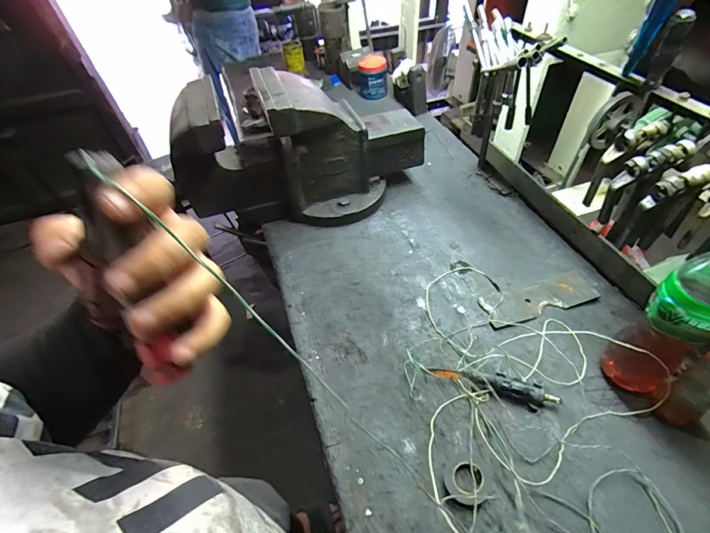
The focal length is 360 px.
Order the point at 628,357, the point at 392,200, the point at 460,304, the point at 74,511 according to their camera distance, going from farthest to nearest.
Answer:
the point at 392,200 → the point at 460,304 → the point at 628,357 → the point at 74,511

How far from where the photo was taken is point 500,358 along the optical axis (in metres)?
0.556

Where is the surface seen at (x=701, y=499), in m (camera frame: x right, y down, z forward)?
(0.430, 0.289, 0.417)

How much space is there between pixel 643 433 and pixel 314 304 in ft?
1.778

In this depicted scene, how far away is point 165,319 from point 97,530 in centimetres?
11.7

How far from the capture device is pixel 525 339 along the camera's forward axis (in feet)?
1.909

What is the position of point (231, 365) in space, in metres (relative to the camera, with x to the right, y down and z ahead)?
(-0.528, 0.427, 1.550)

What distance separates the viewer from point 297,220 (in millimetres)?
814

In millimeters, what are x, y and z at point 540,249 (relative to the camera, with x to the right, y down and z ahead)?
(386, -34, 725)

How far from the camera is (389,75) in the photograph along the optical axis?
1161mm

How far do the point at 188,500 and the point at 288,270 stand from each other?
1.712 ft

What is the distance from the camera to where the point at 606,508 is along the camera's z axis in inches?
16.48

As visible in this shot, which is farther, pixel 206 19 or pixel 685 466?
pixel 206 19

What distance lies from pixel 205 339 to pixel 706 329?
513 mm

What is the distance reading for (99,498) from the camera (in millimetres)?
206

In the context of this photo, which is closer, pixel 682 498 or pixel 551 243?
pixel 682 498

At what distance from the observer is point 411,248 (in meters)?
0.747

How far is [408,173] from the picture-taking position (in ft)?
2.995

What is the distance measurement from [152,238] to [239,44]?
2302 millimetres

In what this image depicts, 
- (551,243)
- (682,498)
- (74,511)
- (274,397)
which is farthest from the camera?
(274,397)

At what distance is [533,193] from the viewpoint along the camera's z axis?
800 millimetres

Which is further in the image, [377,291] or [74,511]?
[377,291]

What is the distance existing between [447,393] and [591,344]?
0.847ft
